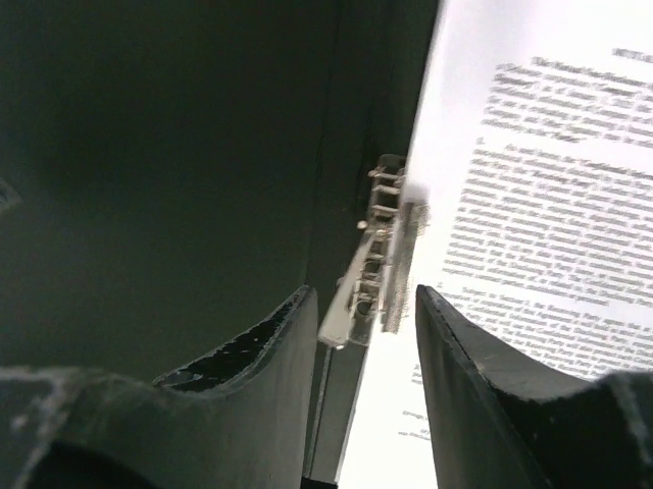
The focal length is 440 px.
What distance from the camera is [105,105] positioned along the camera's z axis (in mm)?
215

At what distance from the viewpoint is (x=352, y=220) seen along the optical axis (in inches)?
8.18

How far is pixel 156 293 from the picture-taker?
0.809ft

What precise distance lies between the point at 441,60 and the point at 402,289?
0.104 metres

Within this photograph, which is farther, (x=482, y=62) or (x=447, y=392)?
(x=482, y=62)

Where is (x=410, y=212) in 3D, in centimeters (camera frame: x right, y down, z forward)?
(3.9, -1.5, 19.9)

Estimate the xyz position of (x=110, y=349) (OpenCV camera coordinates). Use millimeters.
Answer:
(-125, 62, 268)

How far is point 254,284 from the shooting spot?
23.1cm

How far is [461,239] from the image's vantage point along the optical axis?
19.9 centimetres

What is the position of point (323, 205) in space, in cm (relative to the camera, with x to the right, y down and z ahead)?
(-0.1, -1.9, 20.8)

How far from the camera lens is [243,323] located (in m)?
0.241

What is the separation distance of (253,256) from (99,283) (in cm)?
9.3

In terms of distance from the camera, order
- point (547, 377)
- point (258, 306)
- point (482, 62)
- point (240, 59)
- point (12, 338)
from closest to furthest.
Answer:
point (547, 377) → point (482, 62) → point (240, 59) → point (258, 306) → point (12, 338)

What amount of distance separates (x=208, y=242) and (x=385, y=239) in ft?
0.296

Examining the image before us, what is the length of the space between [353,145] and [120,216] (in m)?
0.127

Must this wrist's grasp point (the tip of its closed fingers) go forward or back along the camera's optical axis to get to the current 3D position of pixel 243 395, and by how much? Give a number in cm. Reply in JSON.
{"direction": "back", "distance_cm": 8.6}

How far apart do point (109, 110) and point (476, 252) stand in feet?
0.606

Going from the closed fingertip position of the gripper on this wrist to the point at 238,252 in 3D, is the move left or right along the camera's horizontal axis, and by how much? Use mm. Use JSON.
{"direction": "left", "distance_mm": 58}

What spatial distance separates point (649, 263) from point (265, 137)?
0.184 m

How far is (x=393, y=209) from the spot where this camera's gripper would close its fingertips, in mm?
63

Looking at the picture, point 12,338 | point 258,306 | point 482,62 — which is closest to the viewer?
point 482,62

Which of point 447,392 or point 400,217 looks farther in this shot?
point 400,217

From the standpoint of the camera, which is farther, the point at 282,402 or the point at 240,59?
the point at 240,59

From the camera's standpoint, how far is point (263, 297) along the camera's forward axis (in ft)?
0.764

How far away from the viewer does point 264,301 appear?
0.233 m

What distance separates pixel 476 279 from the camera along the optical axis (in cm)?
20.4

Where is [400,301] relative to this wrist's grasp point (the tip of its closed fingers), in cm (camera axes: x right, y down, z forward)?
(2.3, 1.0, 6.4)
